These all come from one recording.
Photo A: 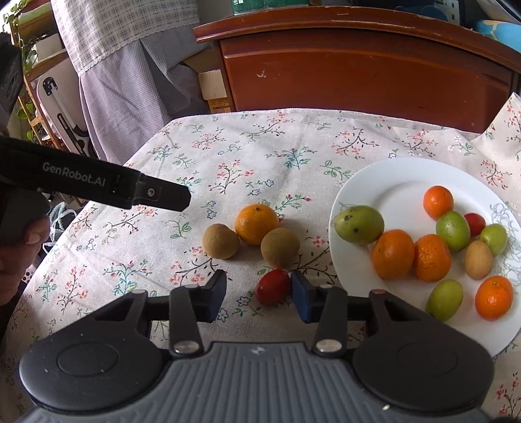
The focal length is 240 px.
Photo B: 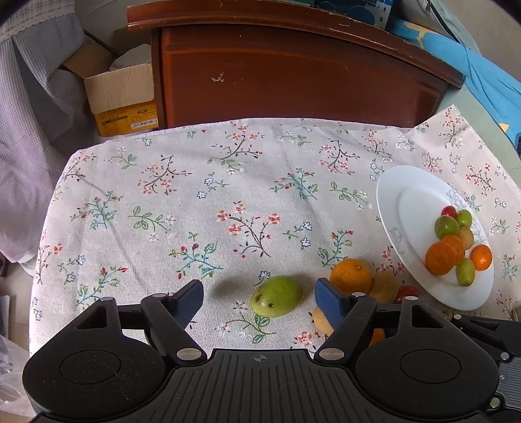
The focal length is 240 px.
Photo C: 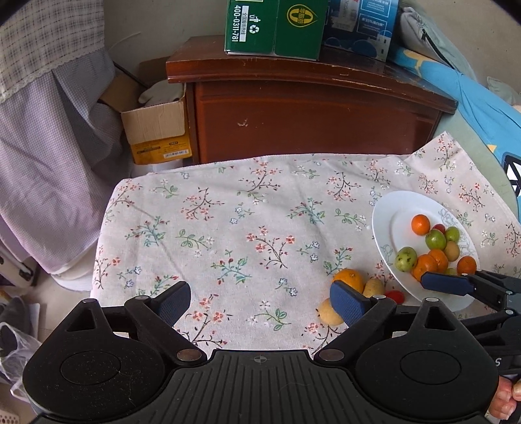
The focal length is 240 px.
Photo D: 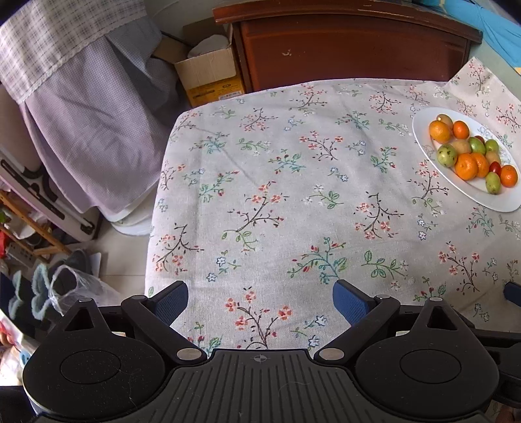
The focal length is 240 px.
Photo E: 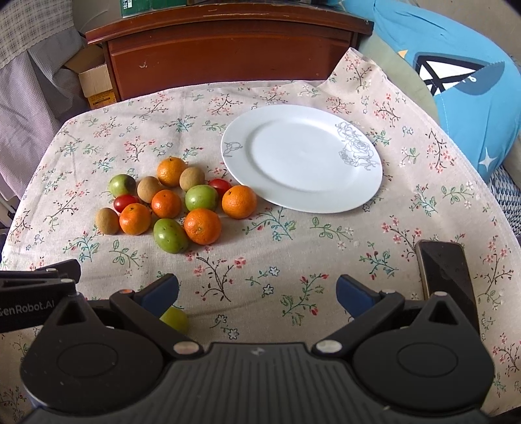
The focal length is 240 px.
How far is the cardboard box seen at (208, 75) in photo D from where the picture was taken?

approx. 43.9 centimeters

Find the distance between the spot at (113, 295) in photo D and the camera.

approx. 47.5 centimeters

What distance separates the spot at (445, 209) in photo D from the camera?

approx. 21.3 centimeters

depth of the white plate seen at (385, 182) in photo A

approx. 20.5 centimeters

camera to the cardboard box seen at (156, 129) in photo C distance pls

approx. 41.2 centimeters

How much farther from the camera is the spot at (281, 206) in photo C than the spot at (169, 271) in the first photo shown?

11.7 centimeters

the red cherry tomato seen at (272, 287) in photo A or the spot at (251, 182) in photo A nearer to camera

the red cherry tomato seen at (272, 287) in photo A

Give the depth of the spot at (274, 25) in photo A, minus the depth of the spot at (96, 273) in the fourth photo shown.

-37.7 centimeters

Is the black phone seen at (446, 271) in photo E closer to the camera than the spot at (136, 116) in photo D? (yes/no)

yes

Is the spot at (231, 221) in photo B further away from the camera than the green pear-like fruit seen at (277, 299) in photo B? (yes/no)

yes

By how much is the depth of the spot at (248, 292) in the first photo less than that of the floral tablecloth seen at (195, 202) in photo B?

4.9 centimeters

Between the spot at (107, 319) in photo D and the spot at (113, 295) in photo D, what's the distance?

approx. 50.4 centimeters

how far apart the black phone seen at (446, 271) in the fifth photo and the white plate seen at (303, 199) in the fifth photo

approx. 18.0 centimeters

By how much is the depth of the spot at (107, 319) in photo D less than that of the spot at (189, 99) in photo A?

44.3 centimeters

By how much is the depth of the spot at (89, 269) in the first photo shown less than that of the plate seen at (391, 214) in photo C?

10.4 centimeters

